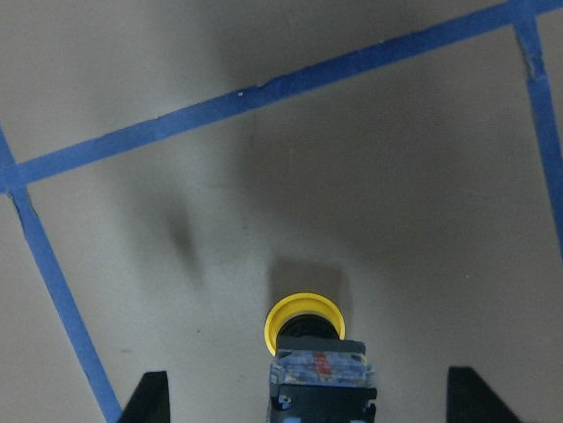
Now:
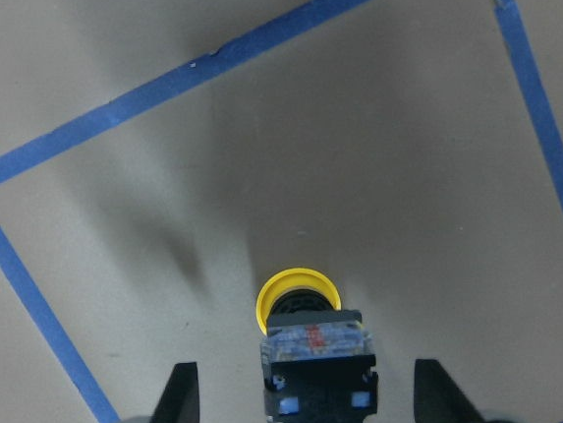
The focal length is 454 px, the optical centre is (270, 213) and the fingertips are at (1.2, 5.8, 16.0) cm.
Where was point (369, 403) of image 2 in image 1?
out of view
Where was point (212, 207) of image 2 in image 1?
[237, 226]
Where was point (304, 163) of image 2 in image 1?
[328, 197]
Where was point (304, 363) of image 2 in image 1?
[309, 388]
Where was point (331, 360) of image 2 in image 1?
[335, 388]
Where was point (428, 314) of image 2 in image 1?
[426, 351]
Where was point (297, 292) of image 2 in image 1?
[306, 316]
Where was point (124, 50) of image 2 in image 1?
[179, 73]
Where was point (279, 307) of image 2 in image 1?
[289, 329]
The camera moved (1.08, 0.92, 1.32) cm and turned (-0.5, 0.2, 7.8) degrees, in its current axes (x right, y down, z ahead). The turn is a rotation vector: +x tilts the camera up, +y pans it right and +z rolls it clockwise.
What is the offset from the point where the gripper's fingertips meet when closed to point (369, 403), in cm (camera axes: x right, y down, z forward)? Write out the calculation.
In image 1: out of view, so can't triangulate
Depth: about 14.5 cm
Right of the camera = (x - centre x) * depth / focal length = (369 - 270) * 14.5 / 454 = 3.2 cm
Down from the camera = (y - centre y) * depth / focal length = (403 - 213) * 14.5 / 454 = 6.1 cm
Offset = (right, down, depth) - fingertips = (3.2, 6.1, 14.5) - (1.2, 5.8, 16.0) = (2.0, 0.3, -1.5) cm
Between the fingers? yes
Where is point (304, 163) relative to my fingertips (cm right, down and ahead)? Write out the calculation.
In image 1: (328, 197)
Lens distortion: small
Without the rotation = (328, 197) rotated by (0.5, -0.2, -7.8) degrees = (323, 185)
Shift in y = 185 - 163 = 22 px
Pixels from centre = 185 - 213 = -28 px
Depth = (focal length * move down - pixels from centre * move ahead) / shift = (454 * 0.92 - (-28) * 1.32) / 22 = (417.68 - (-36.96)) / 22 = 454.64 / 22 = 20.7 cm
Right of the camera = (x - centre x) * depth / focal length = (304 - 270) * 20.7 / 454 = 1.6 cm
Down from the camera = (y - centre y) * depth / focal length = (163 - 213) * 20.7 / 454 = -2.3 cm
Offset = (right, down, depth) - fingertips = (1.6, -2.3, 20.7) - (1.2, 5.8, 16.0) = (0.4, -8.1, 4.7) cm
Between the fingers? no
